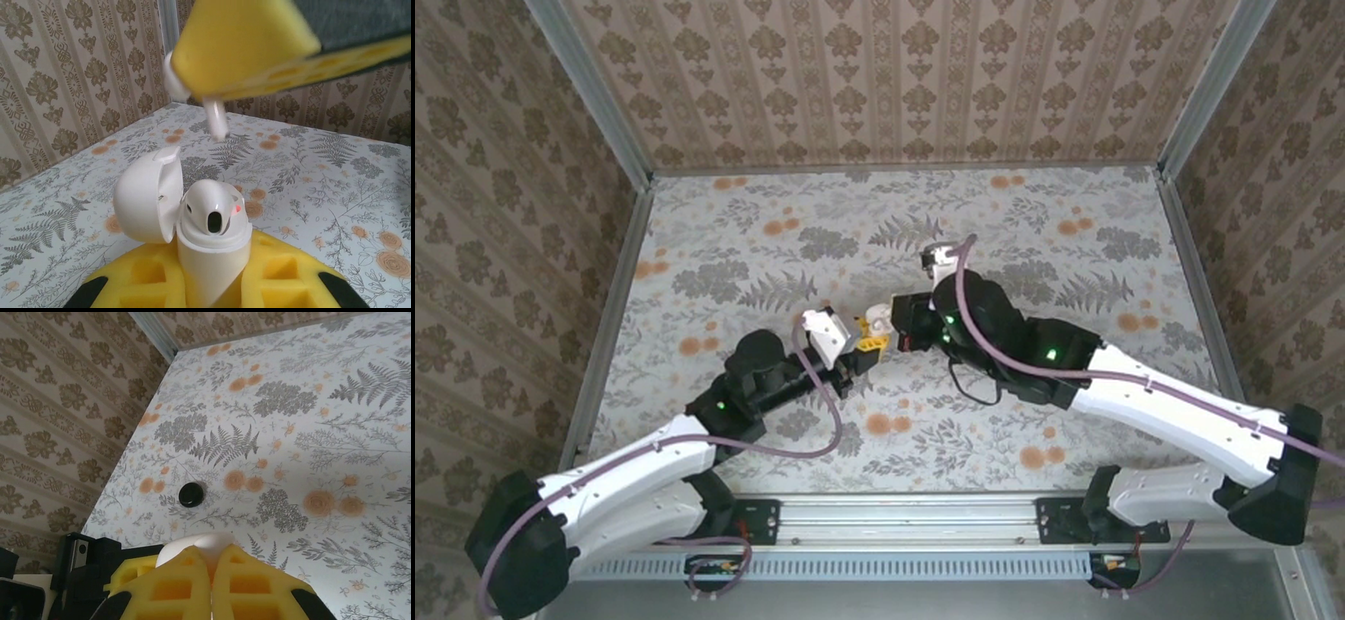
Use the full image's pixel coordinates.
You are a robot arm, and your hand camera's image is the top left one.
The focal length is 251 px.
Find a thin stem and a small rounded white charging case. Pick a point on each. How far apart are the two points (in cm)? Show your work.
Thin stem: pixel (215, 117), depth ≈ 7.8 cm
Small rounded white charging case: pixel (212, 257), depth ≈ 5.9 cm
Difference across the image ≈ 3.6 cm
Depth difference = 7.8 − 5.9 = 1.9 cm
Total distance = √(difference across the image² + depth difference²) = √(3.6² + 1.9²) = 4.1 cm
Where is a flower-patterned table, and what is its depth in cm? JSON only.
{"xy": [333, 167], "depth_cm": 50.4}
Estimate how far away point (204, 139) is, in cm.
63.3
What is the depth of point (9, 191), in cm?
49.7
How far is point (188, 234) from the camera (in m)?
0.062
